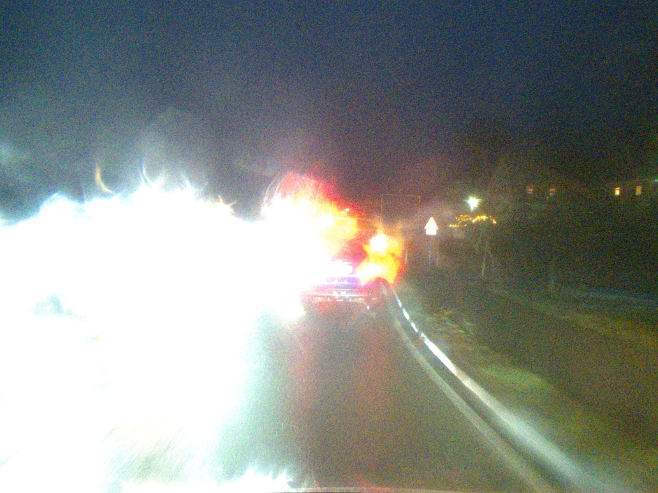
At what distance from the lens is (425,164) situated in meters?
42.3

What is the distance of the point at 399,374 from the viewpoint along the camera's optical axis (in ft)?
25.8

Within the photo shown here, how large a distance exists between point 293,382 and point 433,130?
36.5 metres

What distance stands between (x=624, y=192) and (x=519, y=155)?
12.8 feet

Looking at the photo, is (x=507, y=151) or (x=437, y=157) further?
(x=437, y=157)

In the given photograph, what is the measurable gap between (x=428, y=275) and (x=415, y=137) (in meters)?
8.41

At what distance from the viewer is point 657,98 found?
11.7m

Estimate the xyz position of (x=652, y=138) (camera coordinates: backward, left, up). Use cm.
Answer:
(-1390, -671, 214)

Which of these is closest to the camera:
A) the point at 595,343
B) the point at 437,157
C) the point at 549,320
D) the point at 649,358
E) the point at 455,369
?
the point at 455,369

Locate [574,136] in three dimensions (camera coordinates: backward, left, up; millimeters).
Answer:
(-22063, -8118, 3466)

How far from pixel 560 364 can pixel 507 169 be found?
54.3ft

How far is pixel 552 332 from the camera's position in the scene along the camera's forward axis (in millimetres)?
11189

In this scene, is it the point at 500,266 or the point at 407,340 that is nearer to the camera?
the point at 407,340

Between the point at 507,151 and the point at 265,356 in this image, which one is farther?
the point at 507,151

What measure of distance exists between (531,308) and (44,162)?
1633 centimetres

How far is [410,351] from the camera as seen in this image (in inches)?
378

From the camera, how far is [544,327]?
472 inches

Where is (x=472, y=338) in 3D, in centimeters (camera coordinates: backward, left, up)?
(-994, -214, -130)

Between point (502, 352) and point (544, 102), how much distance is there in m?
16.8

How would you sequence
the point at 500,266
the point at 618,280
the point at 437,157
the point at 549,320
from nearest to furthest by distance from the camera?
1. the point at 549,320
2. the point at 618,280
3. the point at 437,157
4. the point at 500,266

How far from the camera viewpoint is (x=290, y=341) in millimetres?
10387

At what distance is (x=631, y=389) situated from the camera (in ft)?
22.1

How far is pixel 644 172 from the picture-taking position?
40.0 ft
